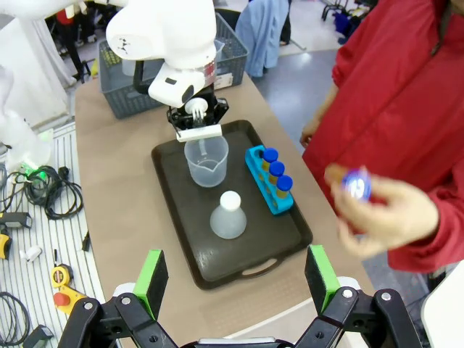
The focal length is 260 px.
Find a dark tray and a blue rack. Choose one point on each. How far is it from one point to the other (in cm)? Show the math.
Dark tray: pixel (220, 261), depth ≈ 57.0 cm
Blue rack: pixel (278, 204), depth ≈ 57.9 cm
Difference across the image ≈ 18.1 cm
Depth difference = 57.9 - 57.0 = 0.9 cm
Distance = √(difference across the image² + depth difference²) = √(18.1² + 0.9²) = 18.1 cm
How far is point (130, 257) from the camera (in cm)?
56.7
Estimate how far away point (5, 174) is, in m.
0.754
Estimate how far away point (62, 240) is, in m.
0.699
